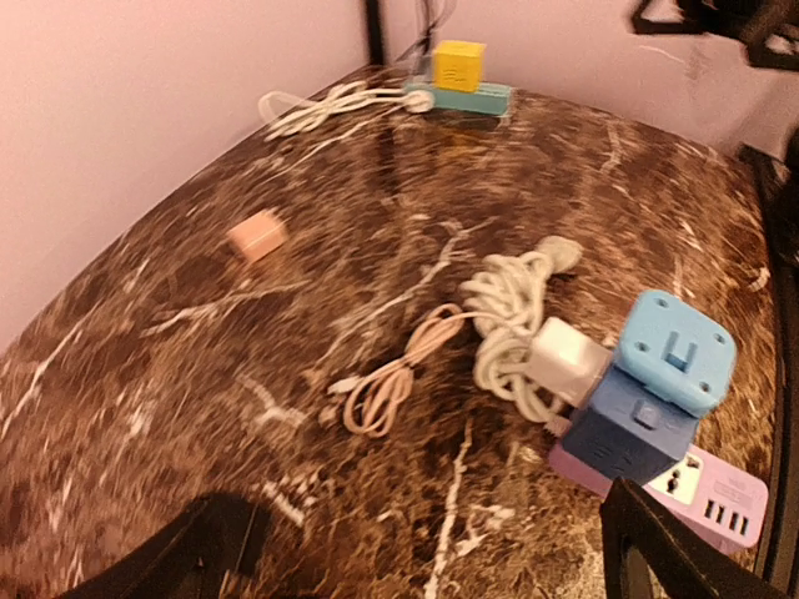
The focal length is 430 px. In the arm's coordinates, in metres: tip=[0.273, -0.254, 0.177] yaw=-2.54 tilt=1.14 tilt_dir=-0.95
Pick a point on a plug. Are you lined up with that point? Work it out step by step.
Plug: pixel (672, 348)
Spot straight below the gripper: (410, 577)
Error right in the image: about 0.136 m
Error up in the image: about 0.080 m
Image right, in the arm's axes = (cos(yaw), sin(yaw)) = (cos(-2.54), sin(-2.54)) = (-0.824, -0.566)
Image up, in the arm's axes = (-sin(yaw), cos(yaw)) = (0.566, -0.824)
Move = error right * image right + error up * image up = 0.136 * (-0.824, -0.566) + 0.080 * (0.566, -0.824) = (-0.067, -0.143) m
Goal = tip + move = (0.273, -0.254) + (-0.067, -0.143) = (0.206, -0.397) m
Distance to move = sqrt((-0.067)^2 + (-0.143)^2) = 0.158 m
Lined up (within 0.02 m)? 0.158 >= 0.02, so no
